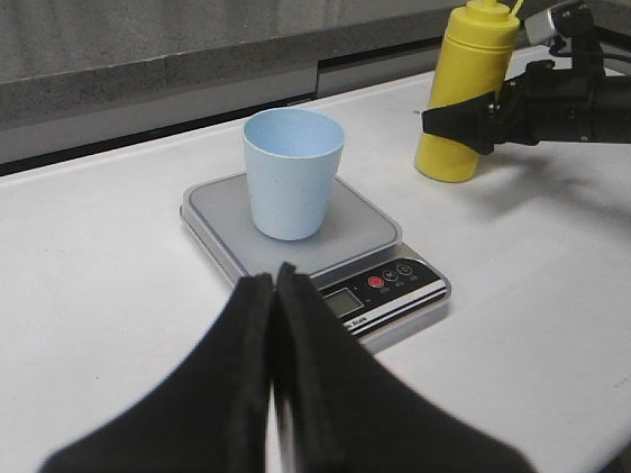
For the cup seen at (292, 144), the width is 6.3 cm.
